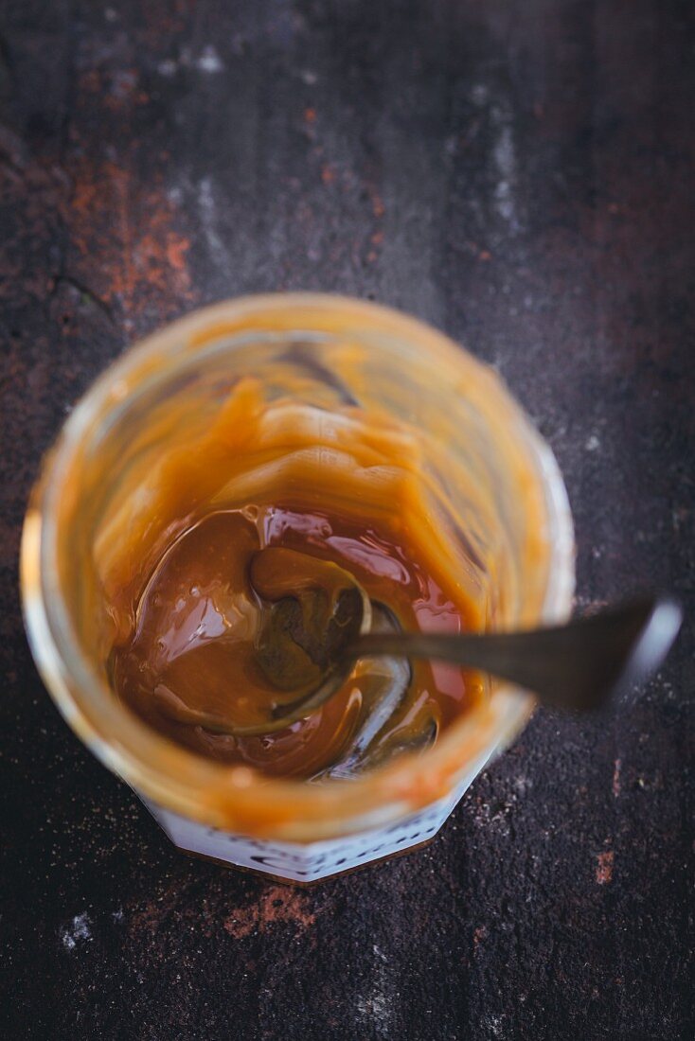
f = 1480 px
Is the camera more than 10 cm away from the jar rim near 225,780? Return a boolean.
True

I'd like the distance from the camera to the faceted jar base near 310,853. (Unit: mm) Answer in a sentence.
Relative to the camera, the faceted jar base near 310,853 sits at a depth of 224 mm.

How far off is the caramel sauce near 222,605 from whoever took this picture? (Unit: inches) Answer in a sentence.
The distance from the camera to the caramel sauce near 222,605 is 9.8 in.

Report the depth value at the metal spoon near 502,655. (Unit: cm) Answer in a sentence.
The metal spoon near 502,655 lies at roughly 20.3 cm from the camera.

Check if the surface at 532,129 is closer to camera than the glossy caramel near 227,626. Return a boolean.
False

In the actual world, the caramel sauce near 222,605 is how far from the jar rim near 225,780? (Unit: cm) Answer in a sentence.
The straight-line distance between the caramel sauce near 222,605 and the jar rim near 225,780 is 5.4 cm.

